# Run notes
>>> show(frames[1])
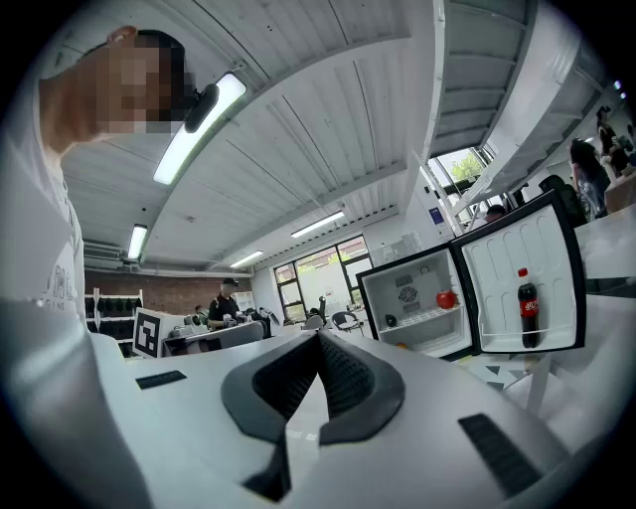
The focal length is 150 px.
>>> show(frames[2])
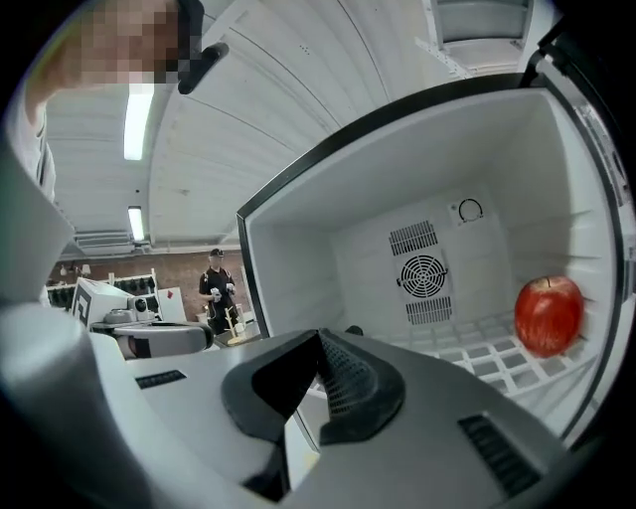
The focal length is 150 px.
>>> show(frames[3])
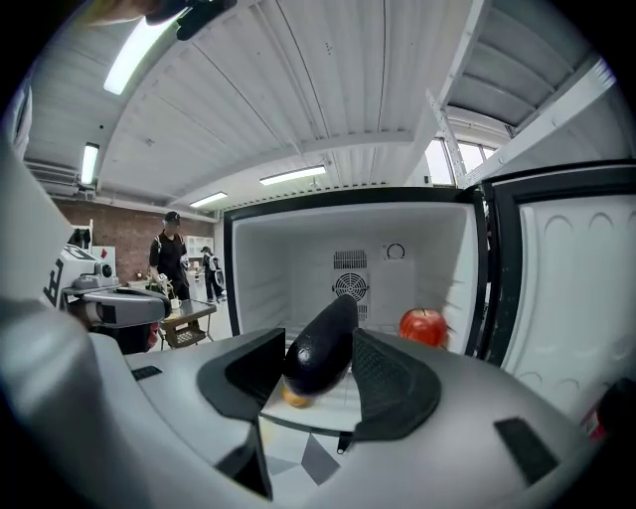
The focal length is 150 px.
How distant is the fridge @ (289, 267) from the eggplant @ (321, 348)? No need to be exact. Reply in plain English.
The direct distance between the eggplant @ (321, 348) and the fridge @ (289, 267) works out to 1 ft.
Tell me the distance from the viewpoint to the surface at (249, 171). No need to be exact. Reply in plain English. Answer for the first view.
Looking through the camera, the surface at (249, 171) is about 6 ft away.
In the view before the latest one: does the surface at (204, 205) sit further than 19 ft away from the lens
no
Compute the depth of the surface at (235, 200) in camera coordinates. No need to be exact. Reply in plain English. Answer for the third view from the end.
Relative to the camera, the surface at (235, 200) sits at a depth of 7 ft.
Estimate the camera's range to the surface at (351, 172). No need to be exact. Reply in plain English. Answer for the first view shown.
The surface at (351, 172) lies at roughly 7 ft from the camera.
